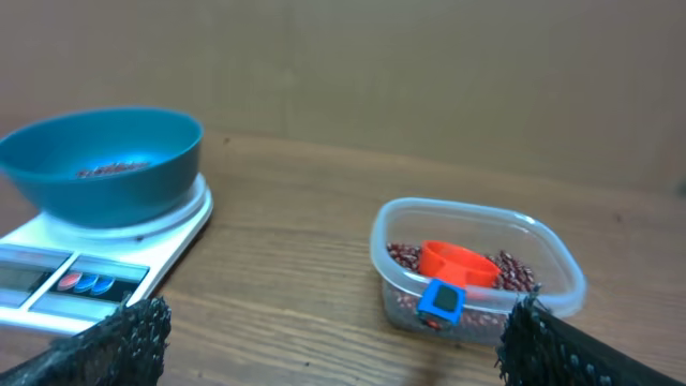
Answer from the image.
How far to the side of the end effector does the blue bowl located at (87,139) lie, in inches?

11 inches left.

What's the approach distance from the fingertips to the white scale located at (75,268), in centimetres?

17 centimetres.

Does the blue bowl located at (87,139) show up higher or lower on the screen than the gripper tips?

Higher.

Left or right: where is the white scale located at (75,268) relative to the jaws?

Left.

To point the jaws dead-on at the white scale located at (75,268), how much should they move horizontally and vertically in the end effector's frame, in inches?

9 inches left, 4 inches down.

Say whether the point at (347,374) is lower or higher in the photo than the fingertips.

Lower.

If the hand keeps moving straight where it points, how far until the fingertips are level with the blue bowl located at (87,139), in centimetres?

29 centimetres.

